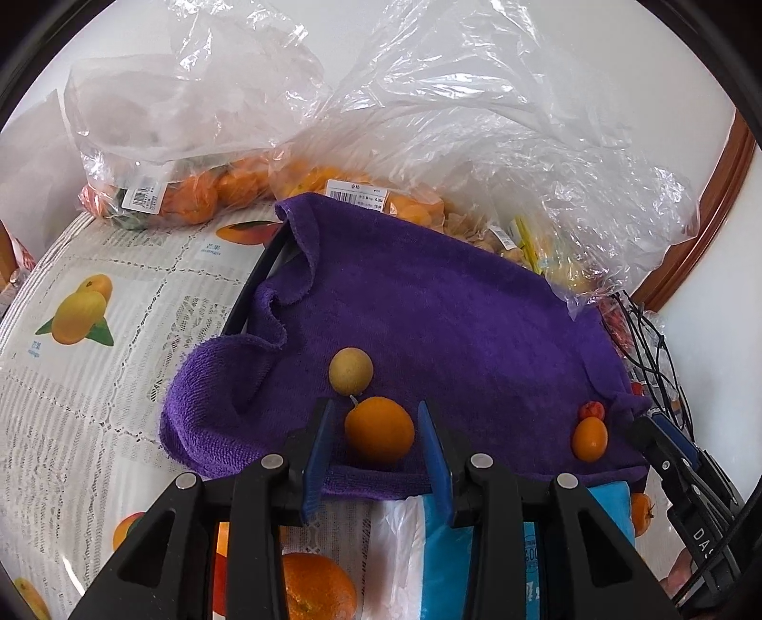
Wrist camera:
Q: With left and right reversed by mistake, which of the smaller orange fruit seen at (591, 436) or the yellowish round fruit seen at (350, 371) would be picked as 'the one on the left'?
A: The smaller orange fruit.
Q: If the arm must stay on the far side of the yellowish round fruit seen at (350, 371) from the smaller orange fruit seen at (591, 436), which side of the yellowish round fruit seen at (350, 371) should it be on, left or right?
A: Left.
